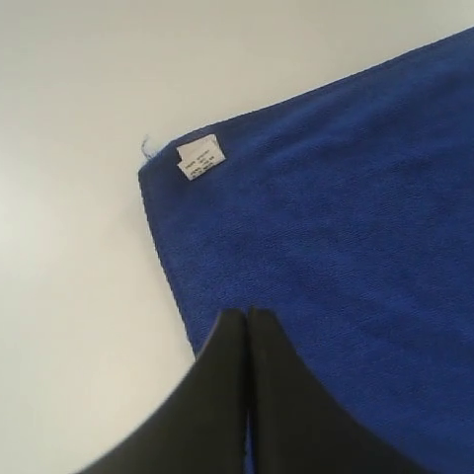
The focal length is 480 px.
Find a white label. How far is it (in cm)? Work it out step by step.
Position in the image: (202, 153)
Edge pixels: (178, 166), (219, 148)
Span in the image = √((219 - 178)² + (166 - 148)²) = 45 px
Physical span ≈ 2.8 cm
Distance = focal length · physical span / span in the image = 480 · 2.8 / 45 = 29.9 cm
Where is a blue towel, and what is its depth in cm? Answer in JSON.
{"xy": [377, 207], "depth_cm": 27.7}
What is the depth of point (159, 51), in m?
0.331
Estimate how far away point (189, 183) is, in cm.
29.4
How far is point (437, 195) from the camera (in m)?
0.276
